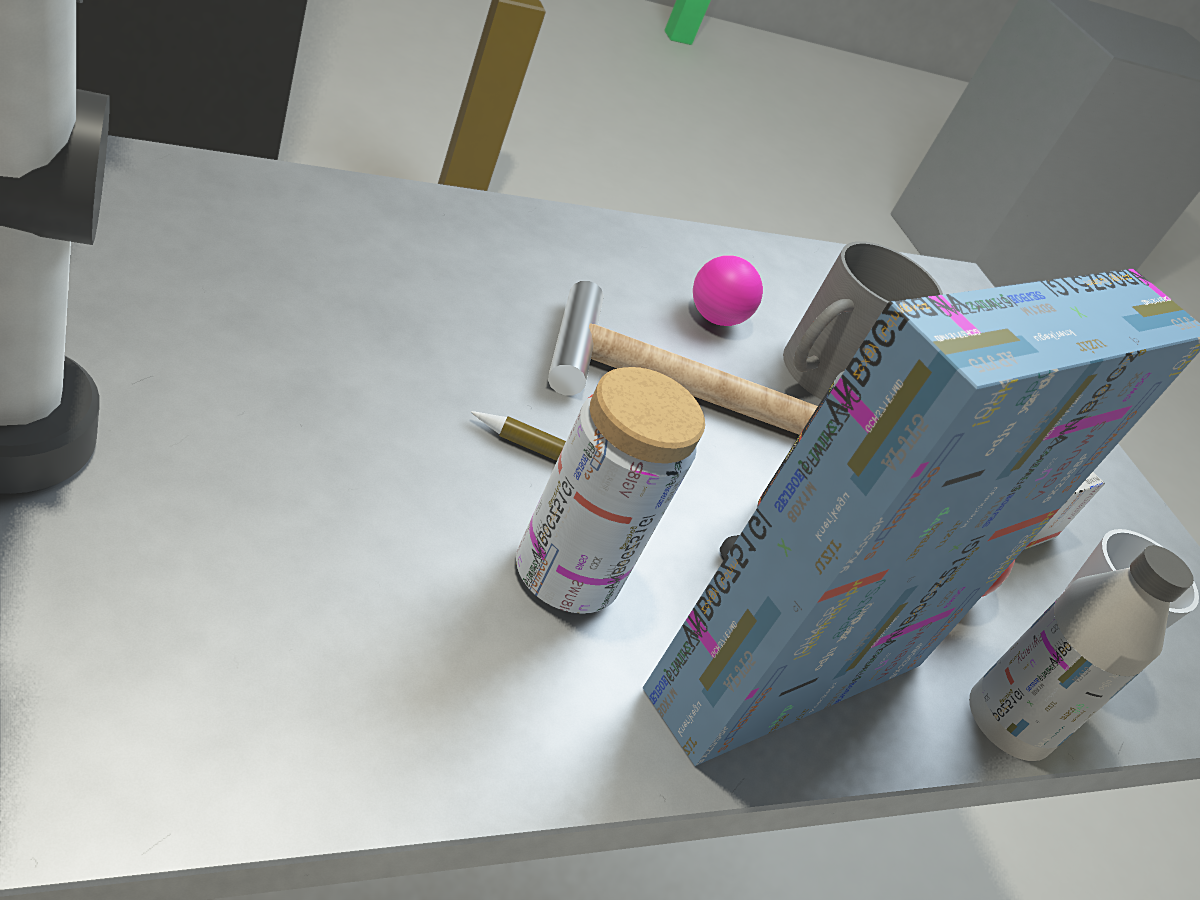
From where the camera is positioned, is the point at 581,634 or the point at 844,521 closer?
the point at 844,521

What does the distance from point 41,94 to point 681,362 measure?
492mm

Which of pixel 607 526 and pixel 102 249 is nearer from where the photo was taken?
pixel 607 526

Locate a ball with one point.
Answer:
(727, 290)

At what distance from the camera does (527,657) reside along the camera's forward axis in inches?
24.97

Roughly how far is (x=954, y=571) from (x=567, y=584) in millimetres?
211

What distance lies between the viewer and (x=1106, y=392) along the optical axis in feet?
1.752

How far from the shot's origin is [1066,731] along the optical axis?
0.691 metres

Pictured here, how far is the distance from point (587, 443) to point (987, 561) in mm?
236

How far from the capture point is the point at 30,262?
520 mm

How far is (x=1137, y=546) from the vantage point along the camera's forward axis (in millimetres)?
757

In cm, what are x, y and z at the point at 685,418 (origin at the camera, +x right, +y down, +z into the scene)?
(4.5, -1.6, 59.9)

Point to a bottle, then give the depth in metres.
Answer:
(1078, 655), 0.655 metres

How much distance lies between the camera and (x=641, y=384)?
23.89 inches

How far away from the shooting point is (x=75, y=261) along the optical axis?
735 millimetres

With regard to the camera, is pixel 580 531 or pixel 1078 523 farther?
pixel 1078 523

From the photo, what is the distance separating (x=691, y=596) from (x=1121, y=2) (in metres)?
4.265

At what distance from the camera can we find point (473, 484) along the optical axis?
28.18 inches

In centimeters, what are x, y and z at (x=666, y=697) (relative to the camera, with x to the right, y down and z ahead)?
(3.6, 13.5, 63.0)
